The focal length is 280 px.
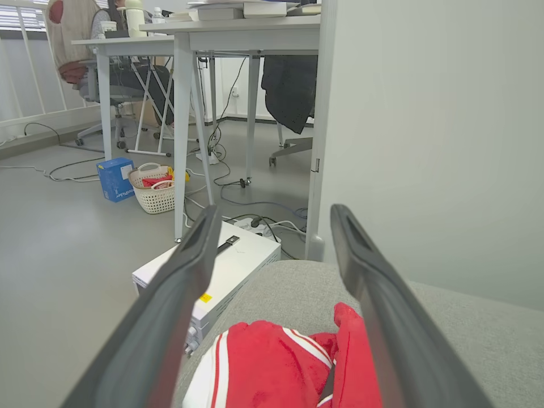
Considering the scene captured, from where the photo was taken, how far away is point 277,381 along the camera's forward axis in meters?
0.242

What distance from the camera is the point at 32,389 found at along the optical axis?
0.631m

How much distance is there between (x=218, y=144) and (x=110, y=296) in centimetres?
157.5

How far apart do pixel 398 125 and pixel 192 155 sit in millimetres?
1774

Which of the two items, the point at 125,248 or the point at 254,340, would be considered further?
the point at 125,248

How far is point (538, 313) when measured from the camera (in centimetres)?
36.9

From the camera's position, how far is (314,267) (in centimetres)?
47.4

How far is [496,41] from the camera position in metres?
0.418

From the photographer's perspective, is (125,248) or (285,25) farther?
(125,248)

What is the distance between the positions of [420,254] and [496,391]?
0.383 m

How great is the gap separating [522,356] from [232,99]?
3132 millimetres

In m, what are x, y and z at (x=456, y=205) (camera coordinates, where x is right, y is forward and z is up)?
(0.366, 0.553, -0.004)

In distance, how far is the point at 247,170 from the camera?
163.9 centimetres

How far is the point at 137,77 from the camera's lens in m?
2.032

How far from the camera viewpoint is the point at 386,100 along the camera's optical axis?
0.522 metres

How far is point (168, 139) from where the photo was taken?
2.505m

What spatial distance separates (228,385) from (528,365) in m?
0.321

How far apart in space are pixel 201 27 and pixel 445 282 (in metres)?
0.842

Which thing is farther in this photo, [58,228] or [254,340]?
[58,228]

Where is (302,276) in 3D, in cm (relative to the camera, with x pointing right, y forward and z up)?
(4.9, 44.6, -11.5)

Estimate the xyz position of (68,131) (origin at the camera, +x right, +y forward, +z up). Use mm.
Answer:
(-1850, 2402, 659)

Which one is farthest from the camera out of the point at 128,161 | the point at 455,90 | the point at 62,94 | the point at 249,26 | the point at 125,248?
the point at 62,94

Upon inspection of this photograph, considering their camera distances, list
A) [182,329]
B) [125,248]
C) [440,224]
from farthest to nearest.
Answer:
[125,248]
[440,224]
[182,329]
